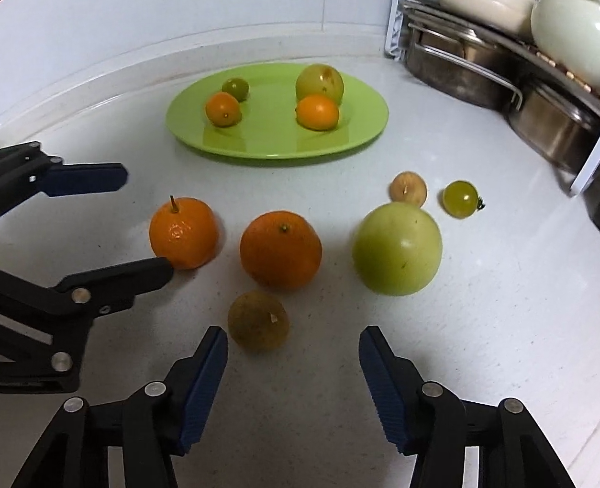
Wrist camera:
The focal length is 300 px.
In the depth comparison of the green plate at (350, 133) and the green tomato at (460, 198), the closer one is the green tomato.
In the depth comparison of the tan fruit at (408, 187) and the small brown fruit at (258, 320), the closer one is the small brown fruit.
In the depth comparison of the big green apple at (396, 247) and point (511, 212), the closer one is the big green apple at (396, 247).
